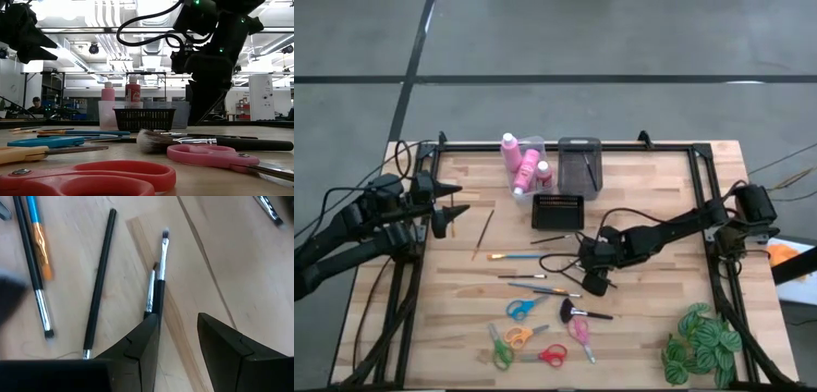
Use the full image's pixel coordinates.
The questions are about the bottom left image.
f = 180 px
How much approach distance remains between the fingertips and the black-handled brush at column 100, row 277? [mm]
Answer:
30 millimetres.
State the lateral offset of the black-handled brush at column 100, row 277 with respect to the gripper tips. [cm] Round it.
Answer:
Left: 6 centimetres.
